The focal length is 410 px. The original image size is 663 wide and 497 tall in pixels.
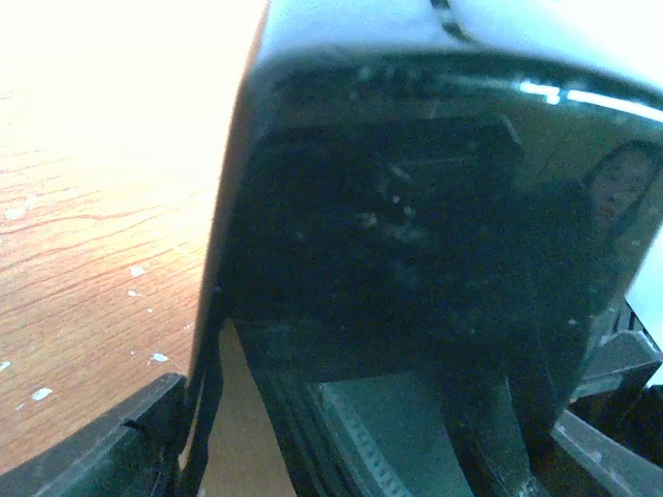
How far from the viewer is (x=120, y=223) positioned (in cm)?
21.5

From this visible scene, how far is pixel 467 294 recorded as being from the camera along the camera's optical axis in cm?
6.2

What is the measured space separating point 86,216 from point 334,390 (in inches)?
7.50

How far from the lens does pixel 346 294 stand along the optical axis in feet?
0.207

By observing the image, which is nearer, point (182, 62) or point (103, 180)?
point (103, 180)

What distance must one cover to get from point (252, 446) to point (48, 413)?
138 millimetres

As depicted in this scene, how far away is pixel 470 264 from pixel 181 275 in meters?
0.193

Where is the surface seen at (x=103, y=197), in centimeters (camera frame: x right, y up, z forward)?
(-12.2, 2.7, 21.5)

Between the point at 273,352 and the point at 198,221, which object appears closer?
the point at 273,352

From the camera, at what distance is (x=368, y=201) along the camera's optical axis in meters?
0.057

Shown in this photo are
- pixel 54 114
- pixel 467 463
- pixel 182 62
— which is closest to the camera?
pixel 467 463

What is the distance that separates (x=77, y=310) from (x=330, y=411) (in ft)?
0.538

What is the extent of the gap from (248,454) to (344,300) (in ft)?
0.125

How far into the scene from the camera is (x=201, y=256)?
235mm

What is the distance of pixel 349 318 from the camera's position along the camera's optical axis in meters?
0.065

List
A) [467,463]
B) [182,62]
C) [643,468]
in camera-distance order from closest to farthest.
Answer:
[643,468], [467,463], [182,62]

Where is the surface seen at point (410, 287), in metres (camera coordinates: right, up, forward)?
(0.012, -0.006, 0.062)

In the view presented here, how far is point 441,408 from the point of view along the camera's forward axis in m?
0.071

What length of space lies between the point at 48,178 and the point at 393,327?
0.212 metres

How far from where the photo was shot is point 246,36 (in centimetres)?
34.9

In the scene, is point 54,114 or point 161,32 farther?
point 161,32

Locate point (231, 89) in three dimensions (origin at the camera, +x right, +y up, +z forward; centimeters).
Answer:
(-7.6, 12.2, 31.0)

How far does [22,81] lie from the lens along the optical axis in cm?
21.7
